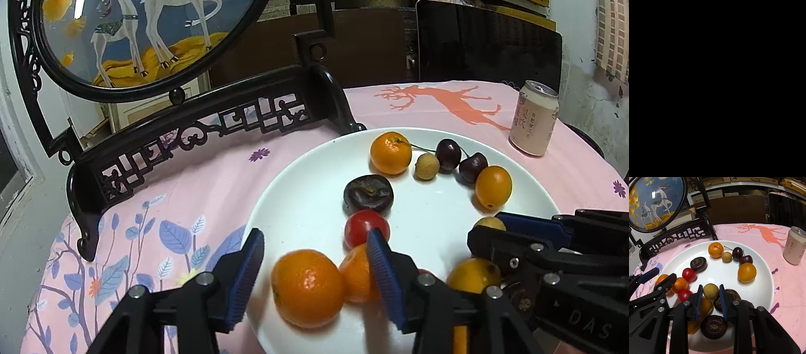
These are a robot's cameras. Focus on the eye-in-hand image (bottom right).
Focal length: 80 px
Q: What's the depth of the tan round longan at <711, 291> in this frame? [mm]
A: ~111 mm
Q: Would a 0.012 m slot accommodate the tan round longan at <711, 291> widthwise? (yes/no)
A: no
